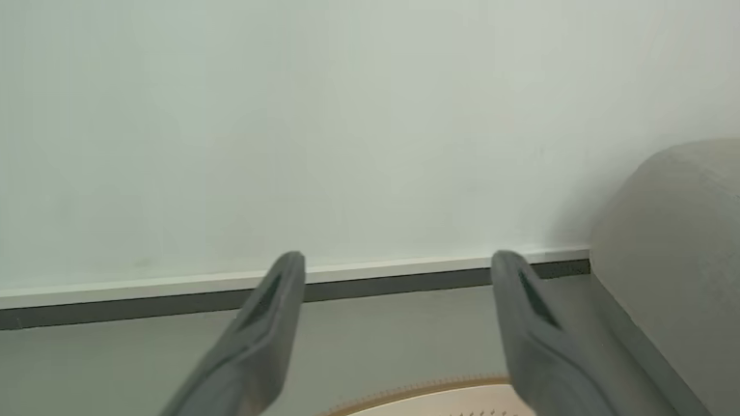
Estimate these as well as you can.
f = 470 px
<question>Roughly how far is the spot at pixel (698, 85) from the spot at pixel (56, 312) in the actual scene in centimetres?</question>
<answer>about 100.5 cm</answer>
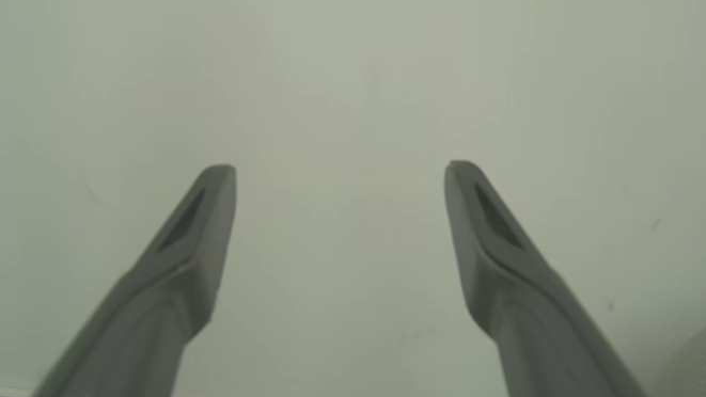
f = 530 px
<question>Roughly how far is the spot at pixel (318, 172) from the spot at pixel (696, 17) in the actual scene in centimetres?</question>
<answer>about 34.6 cm</answer>
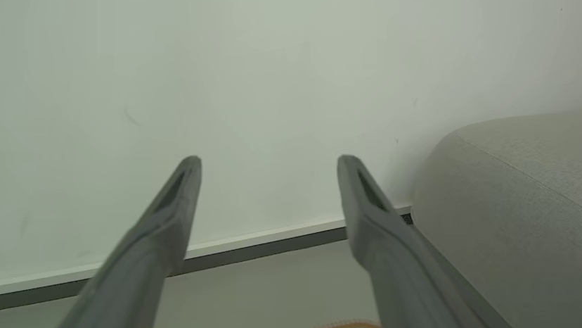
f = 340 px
<question>Roughly how far is the spot at pixel (243, 42) from the spot at pixel (442, 12) in the actual scene in centimetres?</question>
<answer>about 40.1 cm</answer>
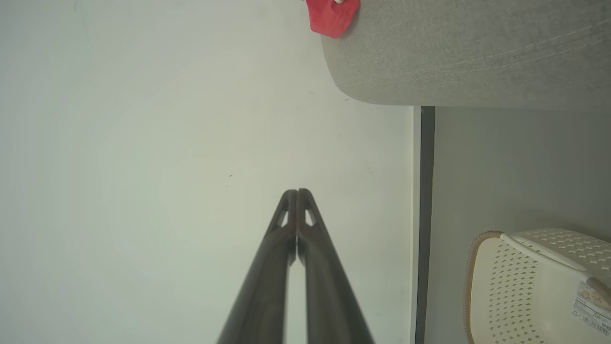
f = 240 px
<question>Roughly how far is the spot at pixel (339, 214) from the spot at pixel (534, 179) in the actual scene in centimetres?</question>
<answer>about 43.0 cm</answer>
